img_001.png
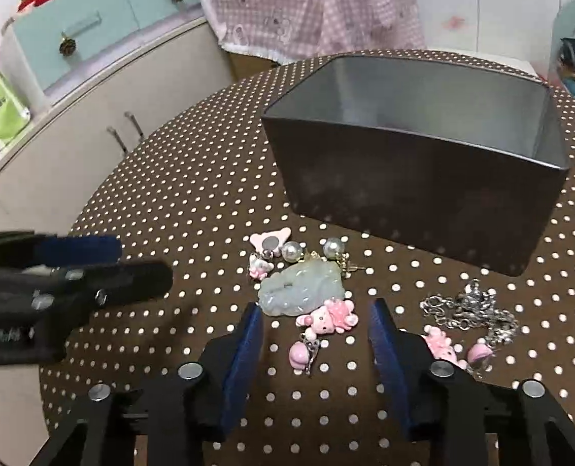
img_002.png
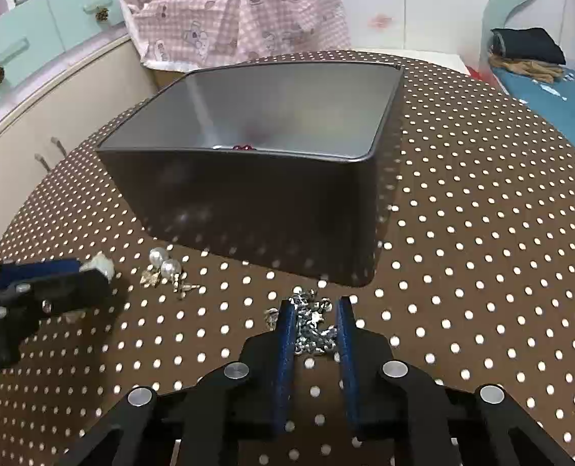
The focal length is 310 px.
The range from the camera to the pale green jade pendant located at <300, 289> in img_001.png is 14.9 cm.
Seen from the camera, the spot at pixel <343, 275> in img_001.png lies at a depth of 15.5 cm.
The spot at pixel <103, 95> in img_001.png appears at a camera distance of 67.6 cm.
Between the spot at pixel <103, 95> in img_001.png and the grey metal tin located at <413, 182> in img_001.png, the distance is 85.2 cm.
